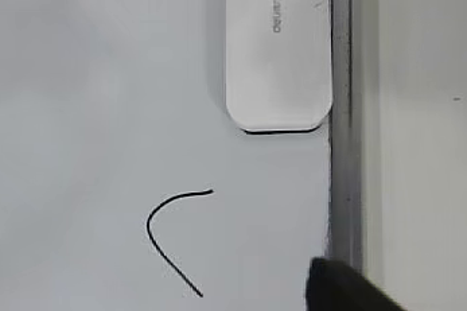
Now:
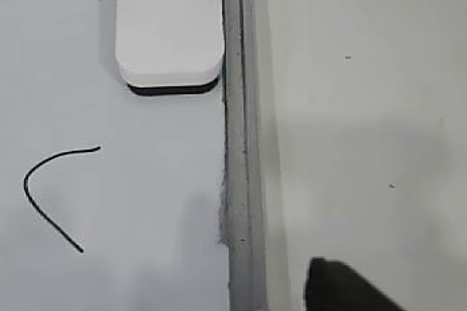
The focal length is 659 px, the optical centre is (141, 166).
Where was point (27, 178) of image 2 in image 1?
[149, 220]
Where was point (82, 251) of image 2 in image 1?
[201, 295]
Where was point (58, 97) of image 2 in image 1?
[172, 134]
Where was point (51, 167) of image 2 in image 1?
[170, 210]
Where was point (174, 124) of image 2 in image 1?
[281, 167]
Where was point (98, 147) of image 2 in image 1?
[211, 190]
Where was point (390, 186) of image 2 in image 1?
out of view
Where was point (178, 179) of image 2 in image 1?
[285, 227]
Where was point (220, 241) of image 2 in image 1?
hidden
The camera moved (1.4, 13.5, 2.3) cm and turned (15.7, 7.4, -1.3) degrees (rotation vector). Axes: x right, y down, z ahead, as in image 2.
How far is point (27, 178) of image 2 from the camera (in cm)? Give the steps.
Match in image 1: (149, 220)
Lens distortion: small
Corrected for the turn = (149, 220) rotated by (-15.7, -7.4, 1.3) degrees = (57, 411)
Parallax in y = 411 - 178 = 233 px
Pixels from centre = 411 - 166 = 245 px
Depth = (focal length * move down - pixels from centre * move ahead) / parallax = (659 * 13.5 - 245 * 2.3) / 233 = (8896.5 - 563.5) / 233 = 8333 / 233 = 35.8 cm
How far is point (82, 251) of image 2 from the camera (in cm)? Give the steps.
Match in image 1: (201, 295)
Lens distortion: small
Corrected for the turn = (201, 295) rotated by (-15.7, -7.4, 1.3) degrees = (111, 498)
Parallax in y = 498 - 251 = 247 px
Pixels from centre = 498 - 166 = 332 px
Depth = (focal length * move down - pixels from centre * move ahead) / parallax = (659 * 13.5 - 332 * 2.3) / 247 = (8896.5 - 763.6) / 247 = 8132.9 / 247 = 32.9 cm
